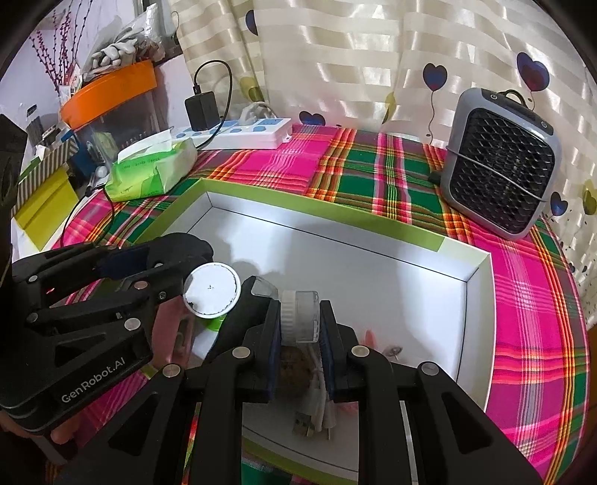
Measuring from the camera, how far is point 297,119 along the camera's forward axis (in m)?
0.365

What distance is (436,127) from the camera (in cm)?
28.3

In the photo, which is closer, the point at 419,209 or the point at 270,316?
the point at 270,316

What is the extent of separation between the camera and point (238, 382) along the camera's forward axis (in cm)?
6.7

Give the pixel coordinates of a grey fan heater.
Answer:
[500, 164]

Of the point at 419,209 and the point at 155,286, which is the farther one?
the point at 419,209

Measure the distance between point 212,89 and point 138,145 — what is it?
0.209 m

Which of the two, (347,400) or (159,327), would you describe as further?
(159,327)

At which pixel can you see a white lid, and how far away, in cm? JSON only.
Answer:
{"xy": [288, 318], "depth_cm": 10.8}

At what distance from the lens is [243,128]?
1.021ft

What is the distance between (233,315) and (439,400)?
101 millimetres

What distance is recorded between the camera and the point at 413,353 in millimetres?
115

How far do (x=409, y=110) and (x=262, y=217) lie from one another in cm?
28.8

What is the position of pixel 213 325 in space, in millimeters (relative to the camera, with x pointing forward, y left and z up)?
(131, 52, -47)

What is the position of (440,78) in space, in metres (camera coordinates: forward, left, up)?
(0.209, -0.204, 0.245)

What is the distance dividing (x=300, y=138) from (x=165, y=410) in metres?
0.360

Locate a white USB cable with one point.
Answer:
(317, 410)

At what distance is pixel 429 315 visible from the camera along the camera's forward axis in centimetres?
12.9

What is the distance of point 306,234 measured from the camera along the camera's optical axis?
18.2 cm

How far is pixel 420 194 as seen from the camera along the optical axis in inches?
8.58

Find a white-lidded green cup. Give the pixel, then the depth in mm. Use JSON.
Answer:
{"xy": [211, 290], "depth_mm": 118}
